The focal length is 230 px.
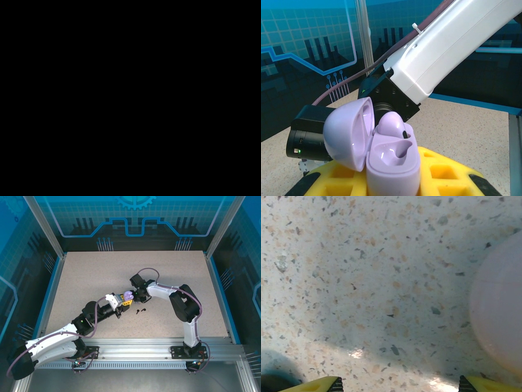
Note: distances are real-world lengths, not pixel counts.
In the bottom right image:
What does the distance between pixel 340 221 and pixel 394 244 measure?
28mm

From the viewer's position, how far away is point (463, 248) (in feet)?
0.280

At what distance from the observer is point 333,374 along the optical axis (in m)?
0.119

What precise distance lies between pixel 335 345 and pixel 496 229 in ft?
0.290

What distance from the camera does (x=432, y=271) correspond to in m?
0.091

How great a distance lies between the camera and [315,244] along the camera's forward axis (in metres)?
0.109

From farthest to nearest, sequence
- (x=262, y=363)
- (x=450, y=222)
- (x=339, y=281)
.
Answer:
(x=262, y=363) > (x=339, y=281) > (x=450, y=222)

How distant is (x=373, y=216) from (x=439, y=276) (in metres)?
0.037

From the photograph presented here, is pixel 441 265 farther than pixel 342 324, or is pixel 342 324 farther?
pixel 342 324

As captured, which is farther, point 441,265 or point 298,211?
point 298,211

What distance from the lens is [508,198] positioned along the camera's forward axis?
7.8 cm

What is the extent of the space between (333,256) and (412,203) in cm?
4.3

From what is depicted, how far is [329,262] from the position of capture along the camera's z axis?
10.8cm

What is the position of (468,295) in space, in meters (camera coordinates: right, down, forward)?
(0.030, 0.000, 0.087)

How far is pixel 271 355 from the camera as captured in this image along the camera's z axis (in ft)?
0.436

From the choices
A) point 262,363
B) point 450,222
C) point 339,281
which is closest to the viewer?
point 450,222

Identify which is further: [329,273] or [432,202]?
[329,273]

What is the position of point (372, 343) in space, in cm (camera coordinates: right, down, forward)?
(-0.9, 2.3, 10.7)

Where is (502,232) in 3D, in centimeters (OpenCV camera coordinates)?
(3.9, -2.2, 8.0)

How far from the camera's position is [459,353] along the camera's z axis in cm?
9.2

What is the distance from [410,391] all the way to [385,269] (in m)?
0.057

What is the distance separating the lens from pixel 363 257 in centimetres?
10.1

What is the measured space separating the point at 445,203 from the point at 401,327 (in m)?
0.053
